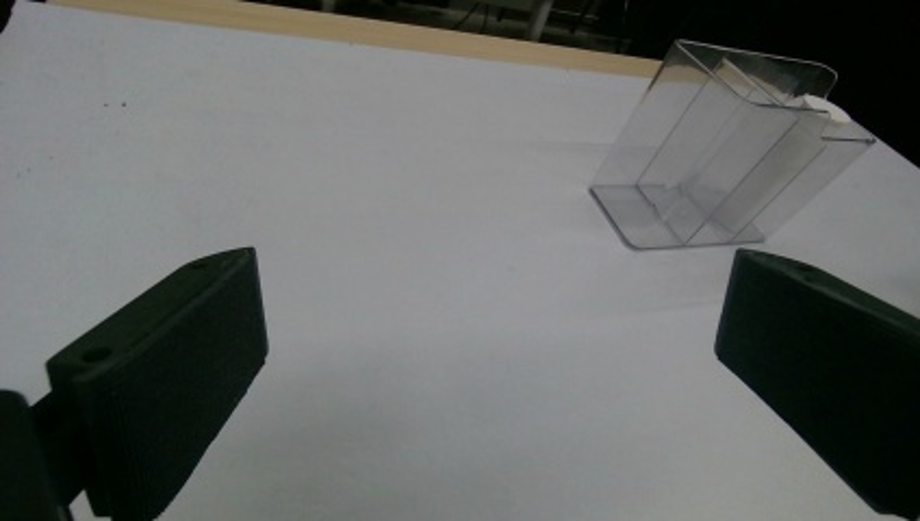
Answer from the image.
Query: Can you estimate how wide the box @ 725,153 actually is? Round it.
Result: around 16 cm
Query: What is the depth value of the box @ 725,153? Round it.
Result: around 24 cm
